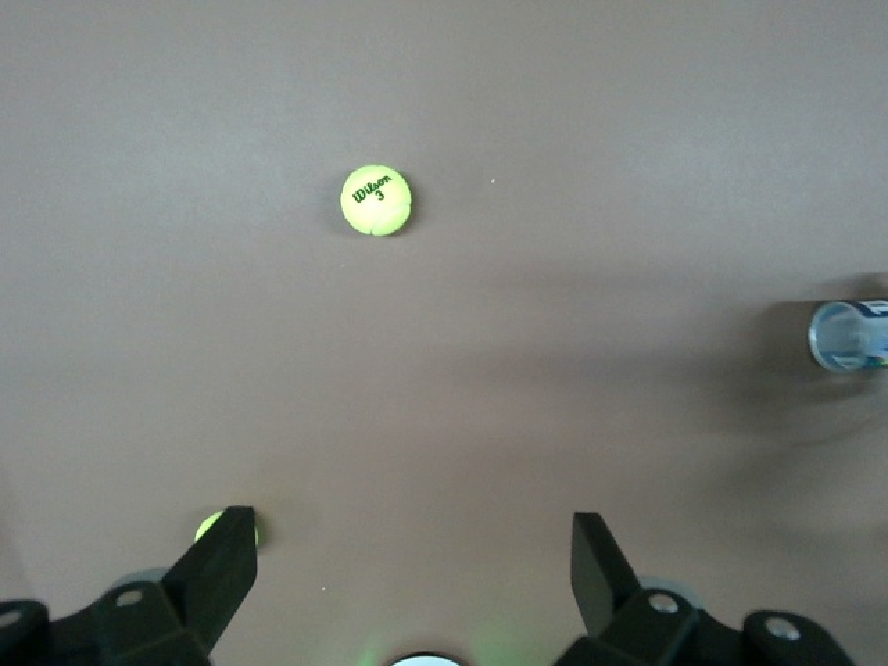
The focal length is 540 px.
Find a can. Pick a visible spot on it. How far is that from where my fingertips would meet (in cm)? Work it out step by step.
Where the fingertips would meet: pixel (414, 542), depth ≈ 16.4 cm
Can: pixel (849, 337), depth ≈ 56.2 cm
Ahead = object depth − fingertip depth = 56.2 − 16.4 = 39.8 cm
Right of the fingertips ≈ 43.4 cm
Down from the fingertips ≈ -6.3 cm
Total distance = √(ahead² + right² + down²) = √(39.8² + 43.4² + (-6.3)²) = 59.2 cm
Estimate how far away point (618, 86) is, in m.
0.552
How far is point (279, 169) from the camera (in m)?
0.556
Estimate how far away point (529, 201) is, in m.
0.574
